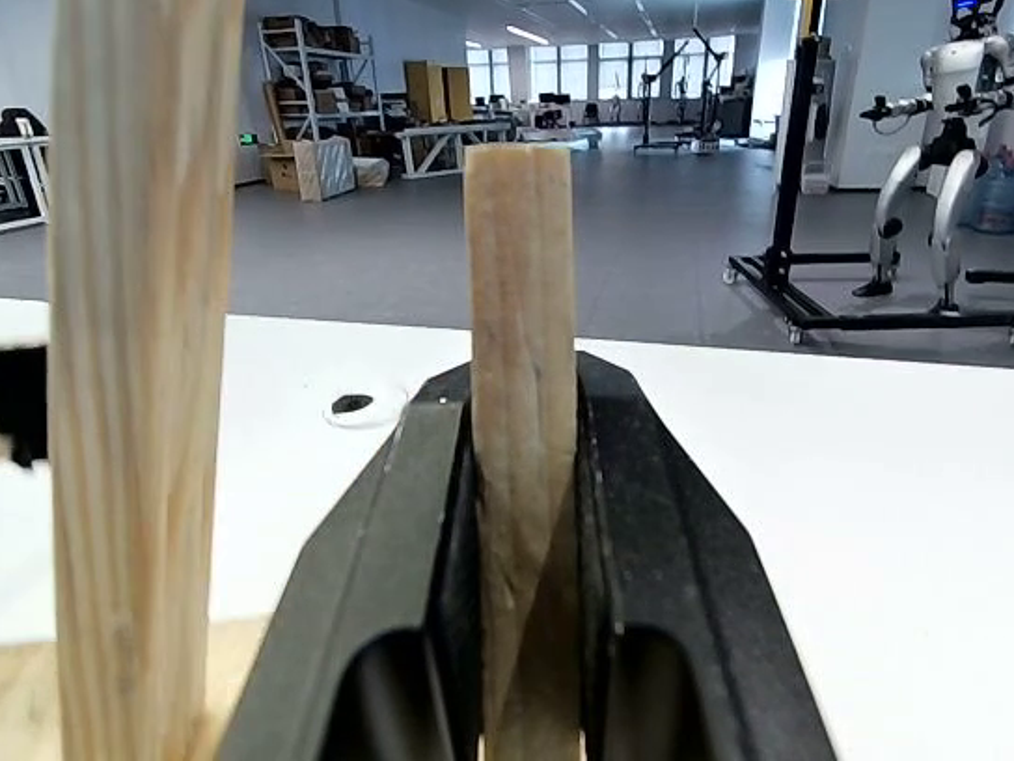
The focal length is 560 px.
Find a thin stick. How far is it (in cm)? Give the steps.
Position in the image: (519, 183)
Opposite edges: (478, 454), (575, 451)
Size in pixels = √((575 − 478)² + (454 − 451)²) = 97 px
Actual size ≈ 1.2 cm
Distance from the camera = focal length × actual size / size in pixels = 560 × 1.2 / 97 = 6.9 cm
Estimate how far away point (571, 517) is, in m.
0.069
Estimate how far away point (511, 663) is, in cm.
7.1
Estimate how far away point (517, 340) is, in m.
0.069
